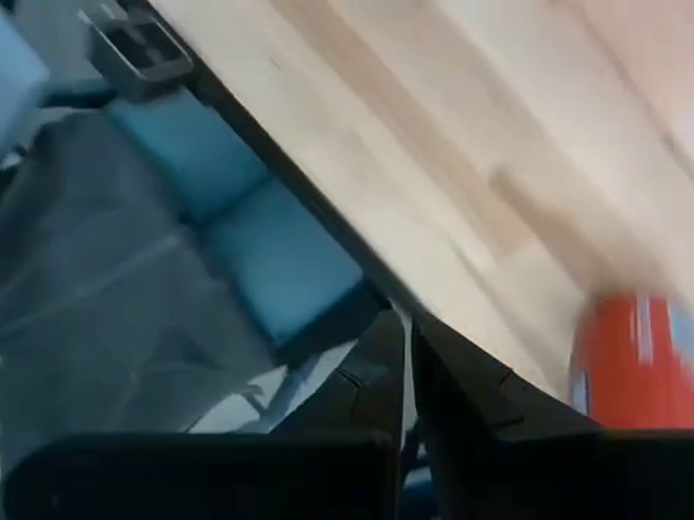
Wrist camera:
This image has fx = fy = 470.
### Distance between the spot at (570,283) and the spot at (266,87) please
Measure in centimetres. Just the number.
23.0

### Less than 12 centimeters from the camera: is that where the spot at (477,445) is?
yes

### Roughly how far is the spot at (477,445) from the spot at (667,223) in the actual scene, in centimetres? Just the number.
23.7

